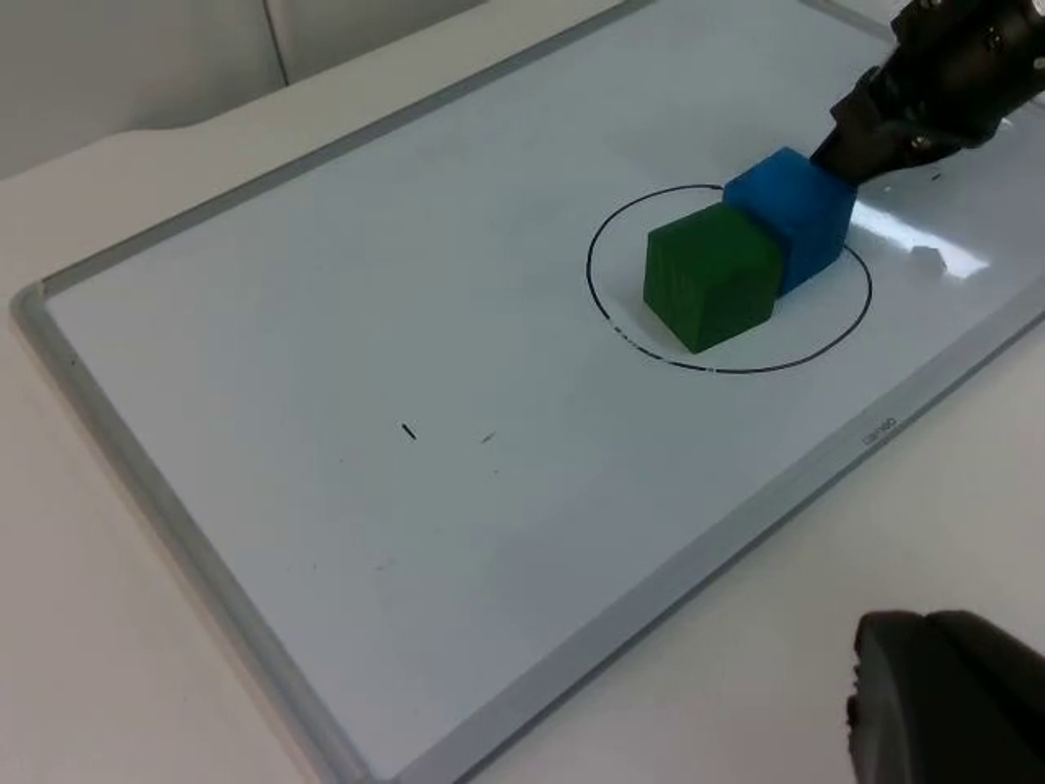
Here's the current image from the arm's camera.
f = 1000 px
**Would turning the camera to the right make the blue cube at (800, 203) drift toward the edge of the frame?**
No

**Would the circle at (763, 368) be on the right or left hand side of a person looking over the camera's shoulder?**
Right

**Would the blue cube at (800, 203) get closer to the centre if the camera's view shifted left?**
No

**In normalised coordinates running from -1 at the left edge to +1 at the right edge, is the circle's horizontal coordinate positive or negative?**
Positive

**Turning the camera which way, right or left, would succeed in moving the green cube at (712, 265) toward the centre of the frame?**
Right

